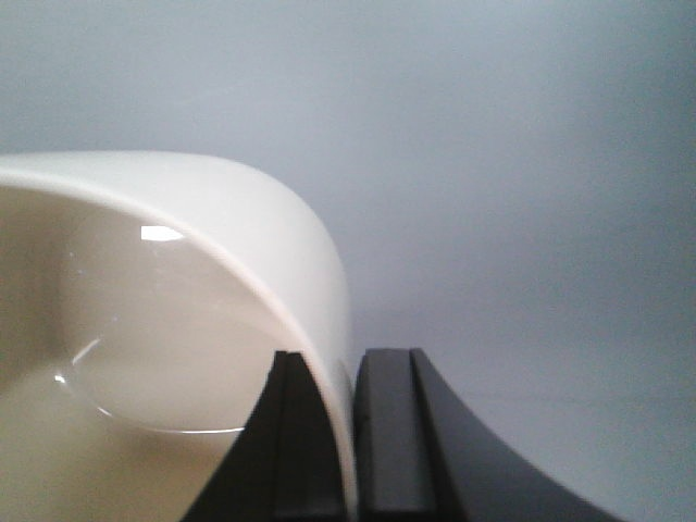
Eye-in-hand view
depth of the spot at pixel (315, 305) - 11.9 cm
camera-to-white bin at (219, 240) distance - 9.7 cm
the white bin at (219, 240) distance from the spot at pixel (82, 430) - 12.0 cm
